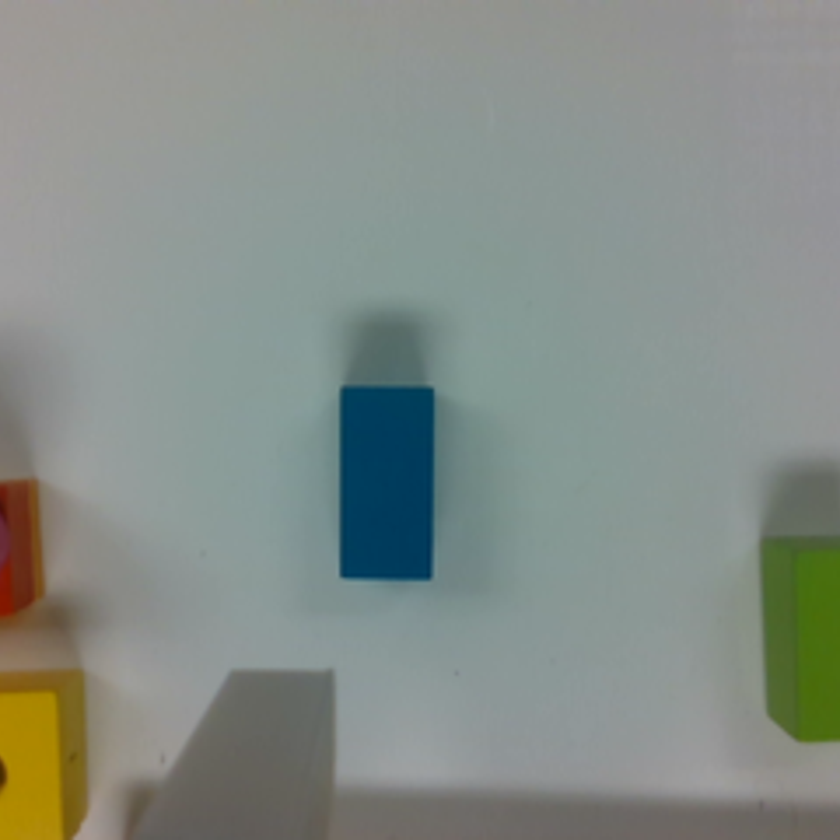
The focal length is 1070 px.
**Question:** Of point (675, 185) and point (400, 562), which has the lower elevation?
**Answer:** point (675, 185)

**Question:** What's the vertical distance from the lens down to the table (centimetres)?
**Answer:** 35.5

